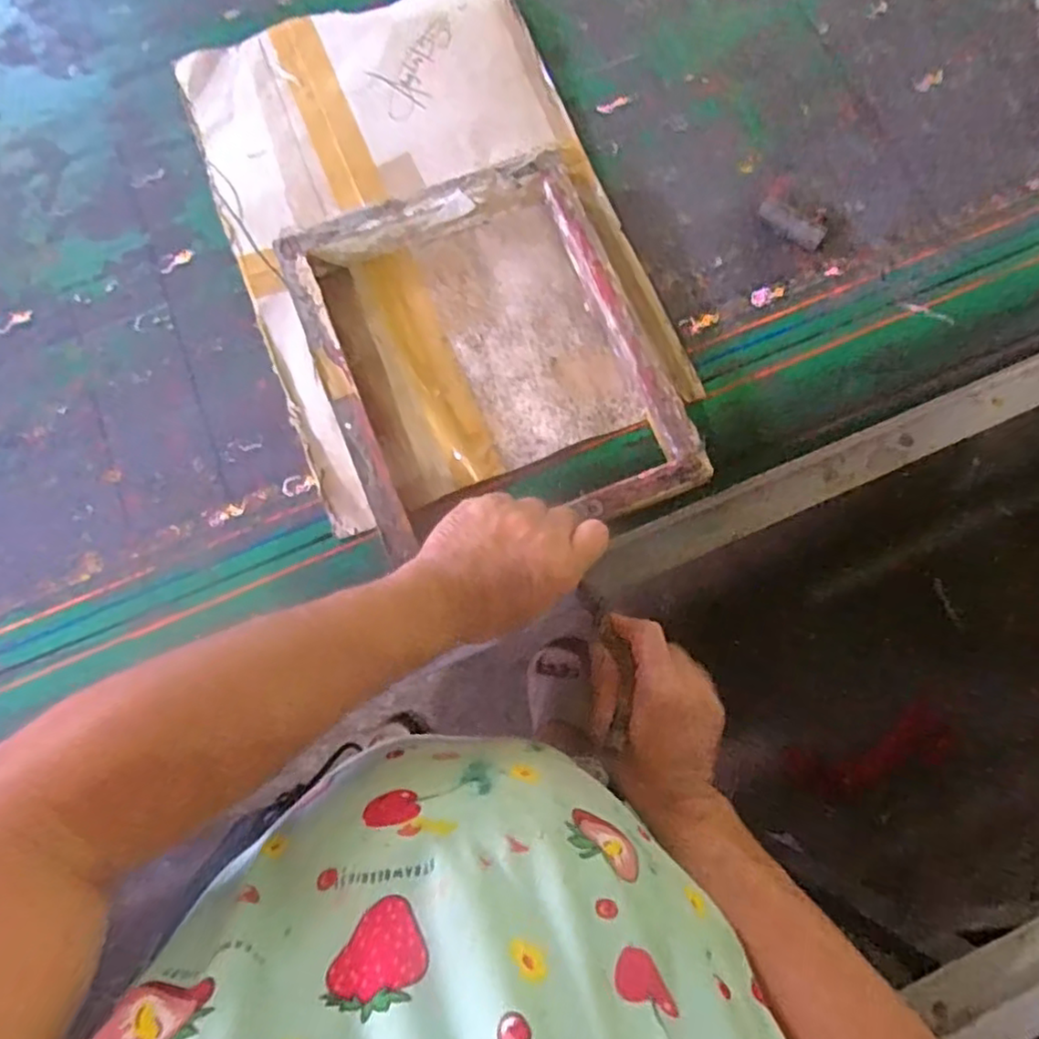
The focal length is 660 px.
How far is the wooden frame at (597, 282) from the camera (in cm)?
56.7
